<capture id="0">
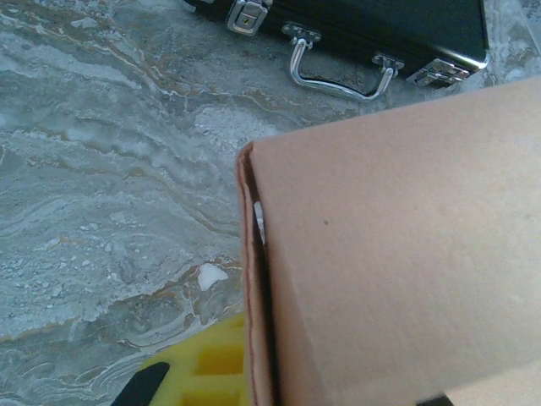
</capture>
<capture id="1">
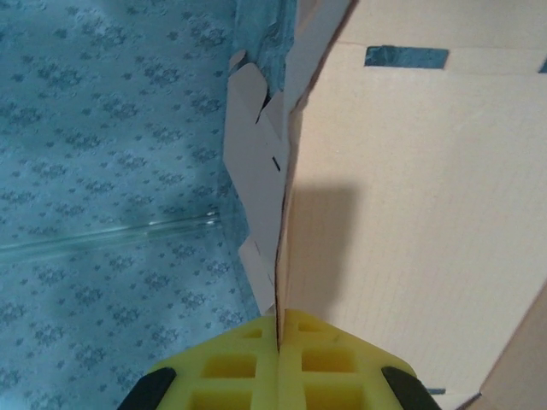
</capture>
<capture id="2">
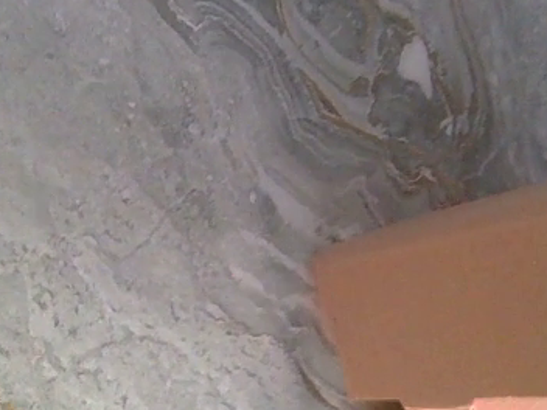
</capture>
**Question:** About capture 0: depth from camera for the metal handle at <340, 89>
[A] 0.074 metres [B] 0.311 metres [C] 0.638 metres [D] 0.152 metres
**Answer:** [B] 0.311 metres

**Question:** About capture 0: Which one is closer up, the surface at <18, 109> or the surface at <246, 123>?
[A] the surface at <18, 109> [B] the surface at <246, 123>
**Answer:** [A] the surface at <18, 109>

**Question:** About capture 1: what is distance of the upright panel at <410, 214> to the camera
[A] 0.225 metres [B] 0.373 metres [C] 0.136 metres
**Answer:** [C] 0.136 metres

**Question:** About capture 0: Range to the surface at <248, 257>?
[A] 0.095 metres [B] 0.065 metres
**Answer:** [B] 0.065 metres

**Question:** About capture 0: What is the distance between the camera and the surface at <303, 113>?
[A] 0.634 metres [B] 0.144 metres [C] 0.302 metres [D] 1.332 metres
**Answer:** [C] 0.302 metres

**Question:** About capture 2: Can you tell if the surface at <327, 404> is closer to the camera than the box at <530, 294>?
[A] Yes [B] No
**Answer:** [B] No

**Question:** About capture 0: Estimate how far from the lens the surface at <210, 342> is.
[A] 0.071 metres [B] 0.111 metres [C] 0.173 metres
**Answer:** [A] 0.071 metres

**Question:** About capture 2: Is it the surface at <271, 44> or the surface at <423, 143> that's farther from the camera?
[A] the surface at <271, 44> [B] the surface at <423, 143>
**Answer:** [B] the surface at <423, 143>

